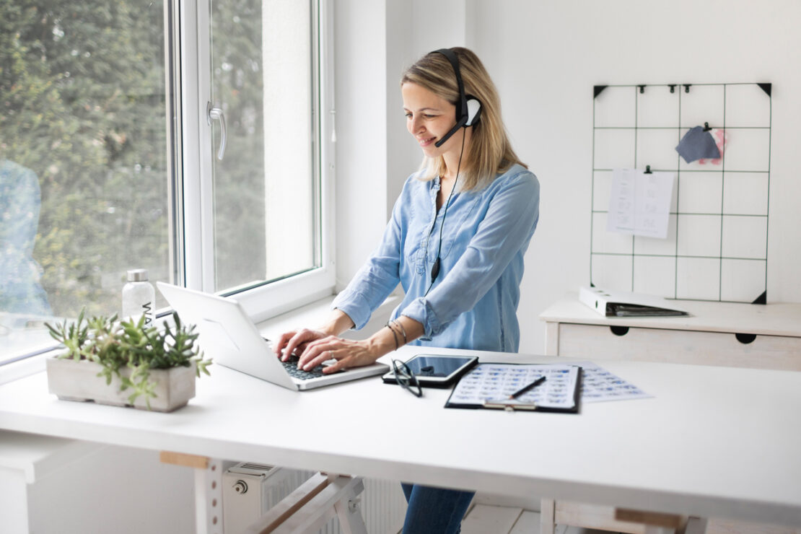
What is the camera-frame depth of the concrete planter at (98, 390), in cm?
119.1
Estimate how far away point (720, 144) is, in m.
2.580
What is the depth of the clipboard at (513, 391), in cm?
125.1
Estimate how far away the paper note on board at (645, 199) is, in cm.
265.8
